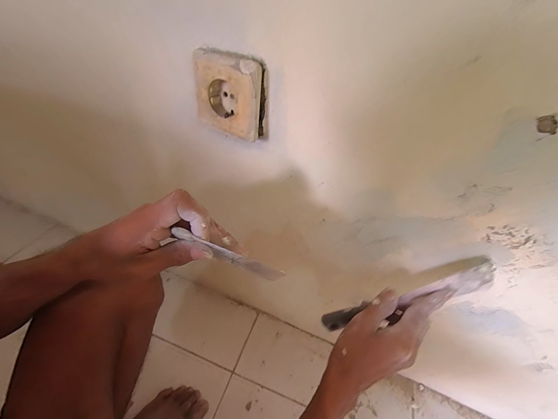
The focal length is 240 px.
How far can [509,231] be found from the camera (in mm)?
246

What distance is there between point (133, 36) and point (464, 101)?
51.3 centimetres

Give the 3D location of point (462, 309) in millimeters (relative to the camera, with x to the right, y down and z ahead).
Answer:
(264, 143, 344)

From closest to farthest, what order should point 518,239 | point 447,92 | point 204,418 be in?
point 447,92 < point 518,239 < point 204,418

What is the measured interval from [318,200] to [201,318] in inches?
20.56

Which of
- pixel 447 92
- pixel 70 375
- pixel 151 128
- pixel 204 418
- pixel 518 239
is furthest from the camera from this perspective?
pixel 151 128

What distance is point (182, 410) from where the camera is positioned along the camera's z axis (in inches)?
19.62

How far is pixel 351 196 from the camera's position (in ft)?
0.96

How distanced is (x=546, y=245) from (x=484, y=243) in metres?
0.05

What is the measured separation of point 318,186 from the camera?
1.004ft

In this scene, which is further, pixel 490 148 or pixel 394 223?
pixel 394 223

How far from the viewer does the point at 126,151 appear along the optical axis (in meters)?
0.95

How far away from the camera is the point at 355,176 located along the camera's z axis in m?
0.28

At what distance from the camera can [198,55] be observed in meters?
0.25

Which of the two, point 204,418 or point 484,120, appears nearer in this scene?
point 484,120

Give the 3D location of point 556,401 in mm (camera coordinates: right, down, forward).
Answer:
(454, 314, 392)

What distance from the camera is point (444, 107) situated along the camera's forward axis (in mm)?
203

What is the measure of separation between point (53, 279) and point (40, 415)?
203 mm

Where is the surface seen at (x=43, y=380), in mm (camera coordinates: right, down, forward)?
(-279, 202, 284)

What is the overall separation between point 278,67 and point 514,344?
0.49m

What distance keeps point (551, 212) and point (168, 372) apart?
81.6cm

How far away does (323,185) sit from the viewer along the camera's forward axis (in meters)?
0.30

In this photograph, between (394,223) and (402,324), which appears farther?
(394,223)
